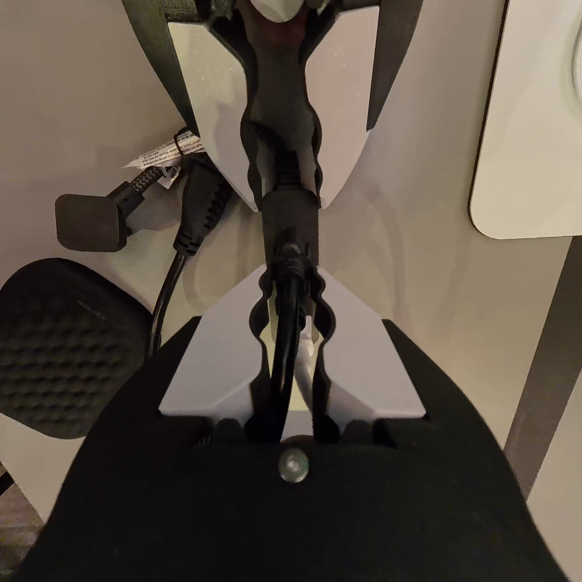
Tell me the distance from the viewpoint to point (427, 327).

Approx. 222 millimeters

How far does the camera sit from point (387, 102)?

Approx. 164 millimeters

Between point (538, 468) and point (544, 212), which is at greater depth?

Point (538, 468)

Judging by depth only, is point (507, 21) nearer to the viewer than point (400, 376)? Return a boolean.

False

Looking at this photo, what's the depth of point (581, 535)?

Approx. 320 millimeters

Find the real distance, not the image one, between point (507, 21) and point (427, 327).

Approx. 203 millimeters

